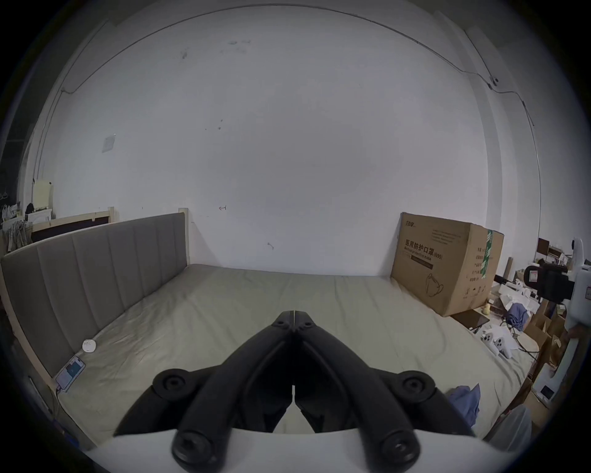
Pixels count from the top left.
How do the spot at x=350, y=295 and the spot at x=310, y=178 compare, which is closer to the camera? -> spot at x=350, y=295
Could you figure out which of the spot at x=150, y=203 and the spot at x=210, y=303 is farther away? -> spot at x=150, y=203
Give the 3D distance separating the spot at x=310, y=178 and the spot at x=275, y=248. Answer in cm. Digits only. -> 50.2
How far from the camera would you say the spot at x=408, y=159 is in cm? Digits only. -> 105.4
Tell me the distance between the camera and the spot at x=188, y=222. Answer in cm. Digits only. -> 106.3
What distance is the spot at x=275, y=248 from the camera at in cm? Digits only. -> 113.2
